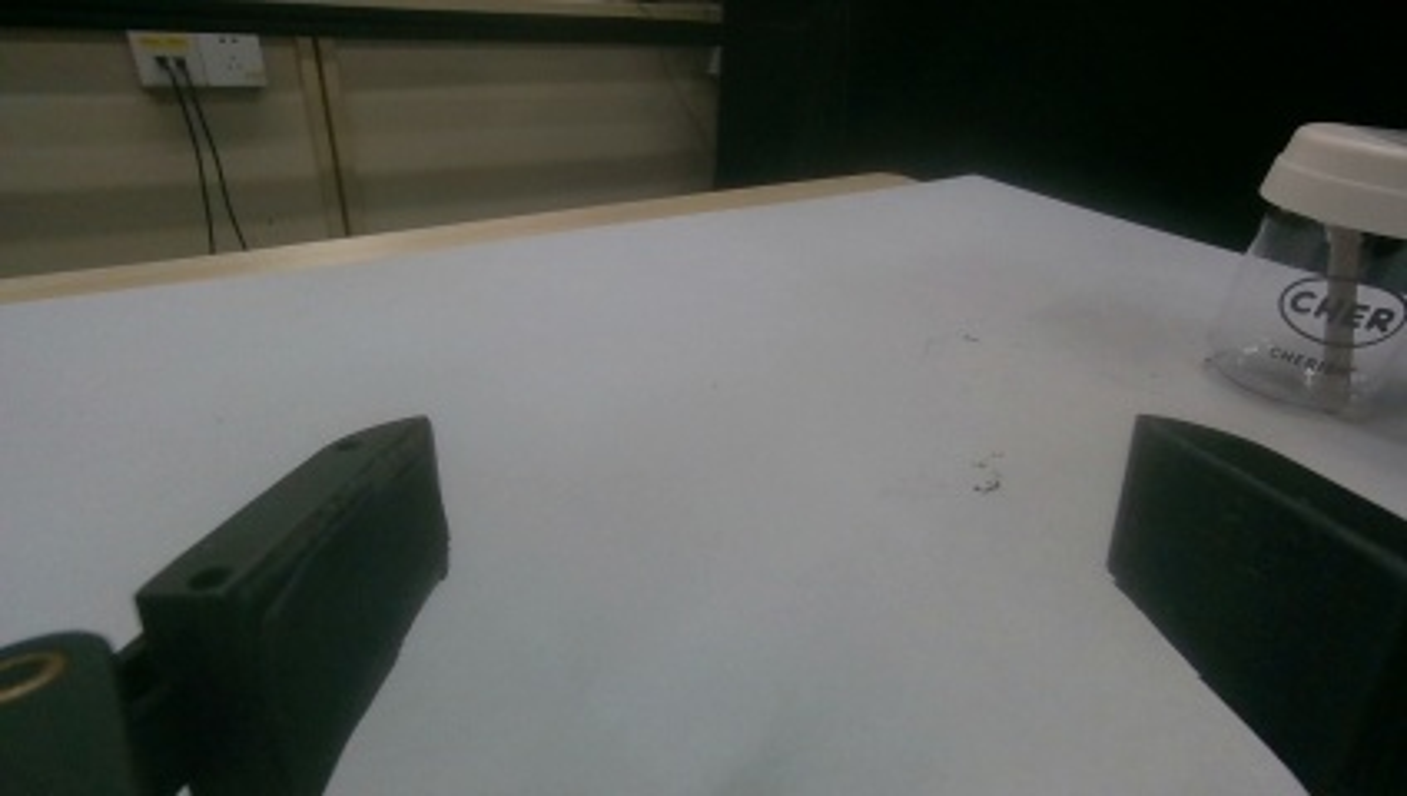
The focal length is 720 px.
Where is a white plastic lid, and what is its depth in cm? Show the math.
Location: (1335, 180)
Edge pixels: (1332, 223), (1343, 127)
Size in the image = √((1343 - 1332)² + (223 - 127)²) = 97 px
Physical size ≈ 3.9 cm
Depth = focal length × physical size / size in the image = 720 × 3.9 / 97 = 28.9 cm
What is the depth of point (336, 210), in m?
1.395
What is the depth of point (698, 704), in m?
0.175
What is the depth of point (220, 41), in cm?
114.4
